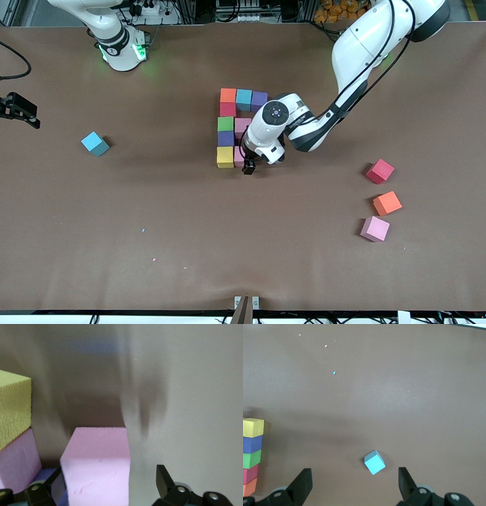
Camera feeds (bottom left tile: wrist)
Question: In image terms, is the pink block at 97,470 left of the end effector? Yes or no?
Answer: yes

